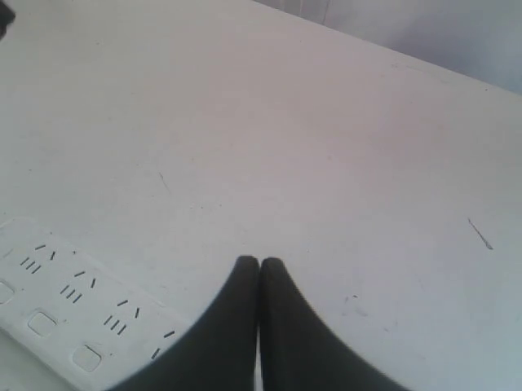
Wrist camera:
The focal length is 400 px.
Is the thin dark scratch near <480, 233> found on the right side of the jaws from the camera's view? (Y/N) Y
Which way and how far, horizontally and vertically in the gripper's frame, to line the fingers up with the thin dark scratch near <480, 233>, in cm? right by 19.5cm / down by 9.7cm
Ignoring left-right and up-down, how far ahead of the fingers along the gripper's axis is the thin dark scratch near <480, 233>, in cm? about 21.0cm
